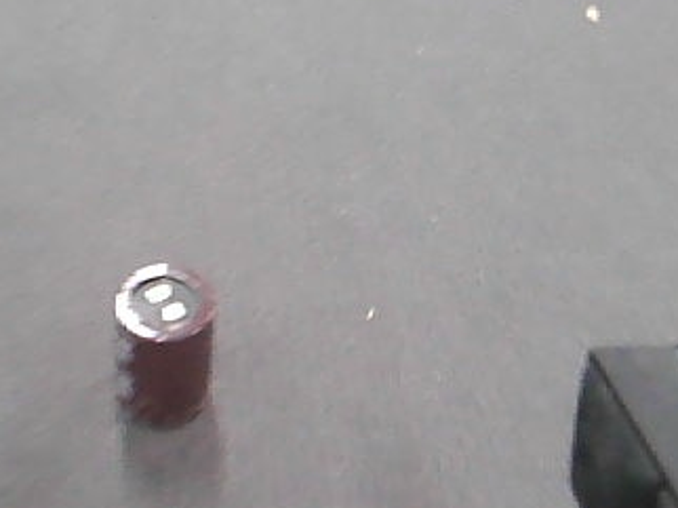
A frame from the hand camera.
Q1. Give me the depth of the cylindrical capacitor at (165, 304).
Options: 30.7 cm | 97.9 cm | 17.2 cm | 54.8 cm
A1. 30.7 cm

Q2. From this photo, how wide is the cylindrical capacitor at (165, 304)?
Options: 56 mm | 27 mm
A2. 27 mm

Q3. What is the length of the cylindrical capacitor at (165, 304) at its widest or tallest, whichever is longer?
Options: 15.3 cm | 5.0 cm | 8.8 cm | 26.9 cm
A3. 5.0 cm

